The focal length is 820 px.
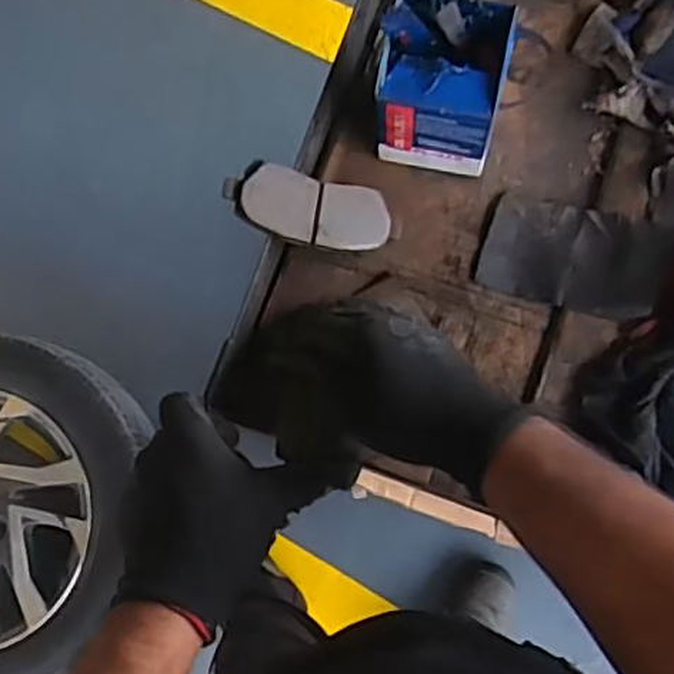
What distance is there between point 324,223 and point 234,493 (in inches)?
8.29

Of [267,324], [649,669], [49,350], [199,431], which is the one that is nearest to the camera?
[649,669]

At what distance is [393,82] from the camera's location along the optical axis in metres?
0.53

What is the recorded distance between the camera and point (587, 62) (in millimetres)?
618

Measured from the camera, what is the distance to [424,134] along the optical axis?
1.824 feet

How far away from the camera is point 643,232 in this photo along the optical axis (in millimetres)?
569

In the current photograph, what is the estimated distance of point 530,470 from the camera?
1.347ft

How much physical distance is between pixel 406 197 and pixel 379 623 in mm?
305

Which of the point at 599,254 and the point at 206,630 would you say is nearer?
the point at 206,630

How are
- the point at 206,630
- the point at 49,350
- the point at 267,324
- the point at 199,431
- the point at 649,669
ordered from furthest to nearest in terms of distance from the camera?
1. the point at 49,350
2. the point at 267,324
3. the point at 199,431
4. the point at 206,630
5. the point at 649,669

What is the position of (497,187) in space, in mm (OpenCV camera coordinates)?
(112, -104, 596)

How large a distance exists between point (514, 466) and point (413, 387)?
0.237 feet

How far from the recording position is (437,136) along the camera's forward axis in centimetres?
54.2

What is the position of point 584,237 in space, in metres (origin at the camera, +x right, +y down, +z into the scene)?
(0.168, -0.066, 0.577)

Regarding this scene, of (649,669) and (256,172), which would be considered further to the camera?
(256,172)

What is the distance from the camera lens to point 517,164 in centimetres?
60.4

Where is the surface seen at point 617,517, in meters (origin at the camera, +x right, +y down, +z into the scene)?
(0.128, 0.083, 0.379)

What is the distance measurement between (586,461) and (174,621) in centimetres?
21.9

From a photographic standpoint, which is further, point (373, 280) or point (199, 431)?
point (373, 280)

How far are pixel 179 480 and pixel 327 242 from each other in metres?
0.20

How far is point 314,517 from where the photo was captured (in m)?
1.37

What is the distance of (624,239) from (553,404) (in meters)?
0.12

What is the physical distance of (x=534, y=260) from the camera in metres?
0.58
